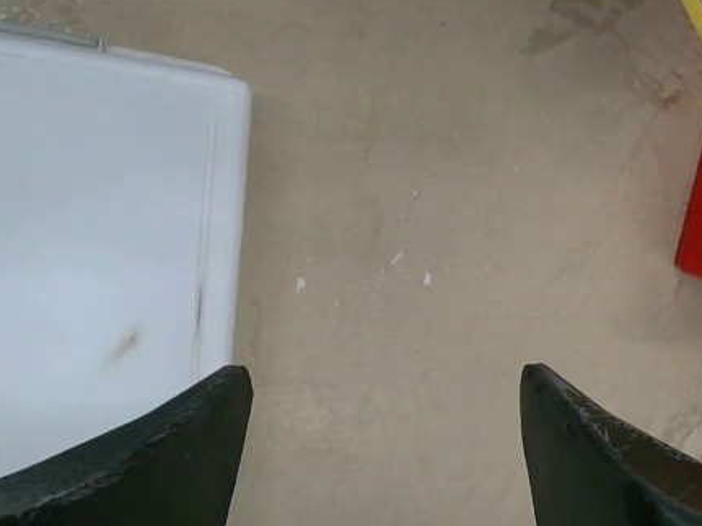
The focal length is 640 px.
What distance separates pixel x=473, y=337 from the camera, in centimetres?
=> 36.6cm
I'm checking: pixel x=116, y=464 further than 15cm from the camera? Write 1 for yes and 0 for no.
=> 0
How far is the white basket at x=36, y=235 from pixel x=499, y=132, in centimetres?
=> 24.0cm
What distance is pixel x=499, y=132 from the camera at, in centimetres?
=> 35.3cm
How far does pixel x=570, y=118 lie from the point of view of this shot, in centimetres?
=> 36.5cm
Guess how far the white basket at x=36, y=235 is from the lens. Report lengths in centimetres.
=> 21.6cm
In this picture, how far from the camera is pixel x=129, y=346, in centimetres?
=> 22.9cm
